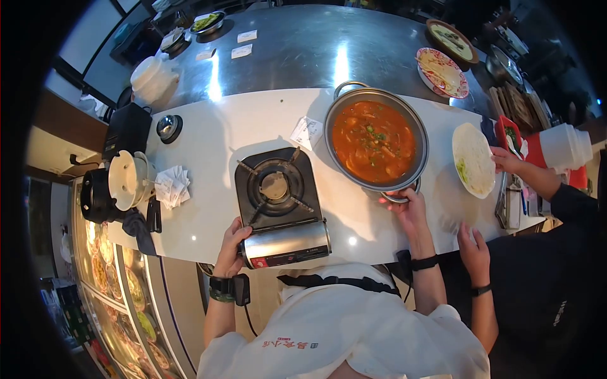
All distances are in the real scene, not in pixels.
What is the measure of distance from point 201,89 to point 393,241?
75.1 centimetres

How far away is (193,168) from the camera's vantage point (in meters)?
0.45

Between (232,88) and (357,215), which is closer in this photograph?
(357,215)

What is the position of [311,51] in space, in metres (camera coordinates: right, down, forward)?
(-0.021, -0.483, 0.530)

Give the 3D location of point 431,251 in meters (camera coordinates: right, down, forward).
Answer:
(0.242, 0.123, 0.351)

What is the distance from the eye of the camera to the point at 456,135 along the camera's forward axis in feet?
1.25

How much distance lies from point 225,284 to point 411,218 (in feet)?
1.39

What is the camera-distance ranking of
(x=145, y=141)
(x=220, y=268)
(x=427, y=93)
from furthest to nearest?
(x=427, y=93) → (x=145, y=141) → (x=220, y=268)

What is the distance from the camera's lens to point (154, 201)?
1.338 feet

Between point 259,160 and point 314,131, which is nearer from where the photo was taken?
point 259,160

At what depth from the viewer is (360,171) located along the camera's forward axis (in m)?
0.43

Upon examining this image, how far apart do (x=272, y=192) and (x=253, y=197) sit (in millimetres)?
49

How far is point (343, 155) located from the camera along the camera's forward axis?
1.404 ft

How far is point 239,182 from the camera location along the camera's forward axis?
15.31 inches

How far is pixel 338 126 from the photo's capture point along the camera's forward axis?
440mm

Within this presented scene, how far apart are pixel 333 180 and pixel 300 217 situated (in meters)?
0.13

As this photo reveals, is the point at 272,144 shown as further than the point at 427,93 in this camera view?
No

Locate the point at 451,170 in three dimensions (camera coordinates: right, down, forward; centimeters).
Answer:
(39.0, -6.7, 46.9)

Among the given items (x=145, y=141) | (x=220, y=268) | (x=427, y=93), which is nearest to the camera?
(x=220, y=268)

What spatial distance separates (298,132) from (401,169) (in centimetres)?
26.6

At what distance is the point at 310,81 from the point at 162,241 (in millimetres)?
651

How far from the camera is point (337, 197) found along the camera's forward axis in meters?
0.46

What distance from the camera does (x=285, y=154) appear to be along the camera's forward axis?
0.41 metres
